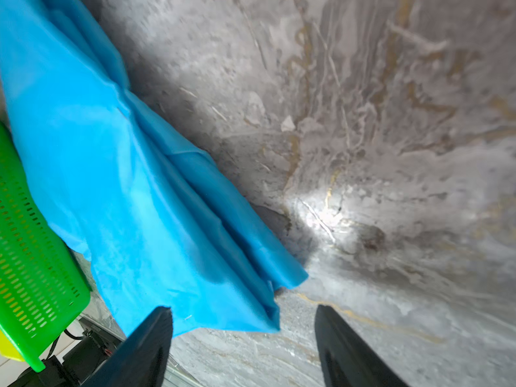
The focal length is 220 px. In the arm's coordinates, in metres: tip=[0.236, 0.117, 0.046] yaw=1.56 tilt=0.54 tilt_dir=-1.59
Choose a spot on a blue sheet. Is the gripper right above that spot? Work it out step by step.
Blue sheet: at (132, 194)
Going straight down, the gripper lands at: (273, 280)
Error right in the picture ≈ -0.081 m
Error up in the picture ≈ 0.032 m
Picture right, in the arm's axes = (cos(yaw), sin(yaw)) = (cos(1.56), sin(1.56)) = (0.011, 1.000)
Picture up, in the arm's axes = (-sin(yaw), cos(yaw)) = (-1.000, 0.011)
Move = error right × picture right + error up × picture up = -0.081 × (0.011, 1.000) + 0.032 × (-1.000, 0.011) = (-0.033, -0.081) m
New position = tip + move = (0.236, 0.117) + (-0.033, -0.081) = (0.203, 0.036) m
Distance to move = √((-0.033)² + (-0.081)²) = 0.087 m
Lined up (within 0.02 m)? 0.087 ≥ 0.02, so no
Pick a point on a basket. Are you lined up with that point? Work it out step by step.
Basket: at (13, 262)
Going straight down, the gripper lands at: (273, 280)
Error right in the picture ≈ -0.333 m
Error up in the picture ≈ -0.111 m (measured in the arm's xy plane; from this camera angle, the point appears above the landing spot)
Picture right, in the arm's axes = (cos(yaw), sin(yaw)) = (cos(1.56), sin(1.56)) = (0.011, 1.000)
Picture up, in the arm's axes = (-sin(yaw), cos(yaw)) = (-1.000, 0.011)
Move = error right × picture right + error up × picture up = -0.333 × (0.011, 1.000) + (-0.111) × (-1.000, 0.011) = (0.107, -0.334) m
New position = tip + move = (0.236, 0.117) + (0.107, -0.334) = (0.343, -0.217) m
Distance to move = √(0.107² + (-0.334)²) = 0.351 m
Lined up (within 0.02 m)? 0.351 ≥ 0.02, so no
